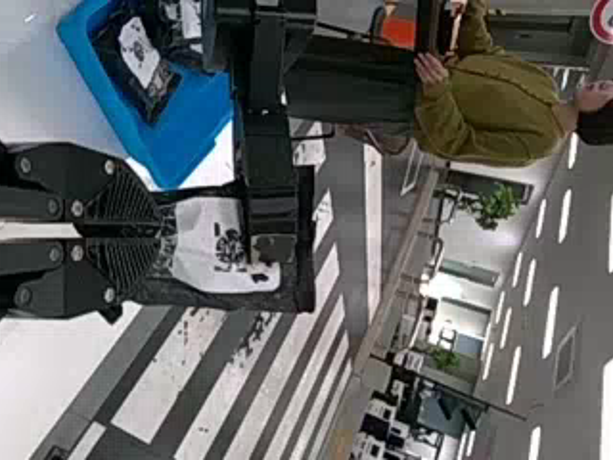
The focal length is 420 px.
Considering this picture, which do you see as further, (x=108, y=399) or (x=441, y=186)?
(x=441, y=186)

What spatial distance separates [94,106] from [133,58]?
7.5 centimetres

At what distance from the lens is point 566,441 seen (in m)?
4.709

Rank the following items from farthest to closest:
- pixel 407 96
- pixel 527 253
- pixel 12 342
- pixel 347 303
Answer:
pixel 527 253 > pixel 347 303 > pixel 407 96 > pixel 12 342

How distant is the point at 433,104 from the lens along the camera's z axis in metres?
1.358

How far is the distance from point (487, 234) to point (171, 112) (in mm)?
8844

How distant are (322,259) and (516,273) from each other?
247.66 inches

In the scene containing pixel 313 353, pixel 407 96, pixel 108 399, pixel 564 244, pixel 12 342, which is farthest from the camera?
pixel 564 244

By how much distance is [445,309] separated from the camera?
29.841ft

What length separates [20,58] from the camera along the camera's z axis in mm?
397

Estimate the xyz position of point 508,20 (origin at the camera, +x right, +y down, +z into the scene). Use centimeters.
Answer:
(288.0, -299.9, 599.9)

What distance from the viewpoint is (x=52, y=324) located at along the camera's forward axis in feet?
1.663

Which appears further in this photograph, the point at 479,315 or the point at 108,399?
the point at 479,315

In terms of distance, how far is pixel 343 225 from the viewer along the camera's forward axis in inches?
164.42

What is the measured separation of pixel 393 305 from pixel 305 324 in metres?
4.184

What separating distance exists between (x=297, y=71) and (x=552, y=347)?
621.1 centimetres

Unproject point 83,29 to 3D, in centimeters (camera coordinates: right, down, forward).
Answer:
(-22.4, -20.1, 40.5)

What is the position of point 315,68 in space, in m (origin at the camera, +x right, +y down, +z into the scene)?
(0.027, -0.539, 1.382)

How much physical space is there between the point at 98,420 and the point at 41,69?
1.713 metres

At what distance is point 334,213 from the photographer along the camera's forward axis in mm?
3796

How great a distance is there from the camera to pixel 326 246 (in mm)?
3840

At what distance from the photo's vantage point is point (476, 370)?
8790 millimetres

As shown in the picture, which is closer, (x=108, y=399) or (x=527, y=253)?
(x=108, y=399)
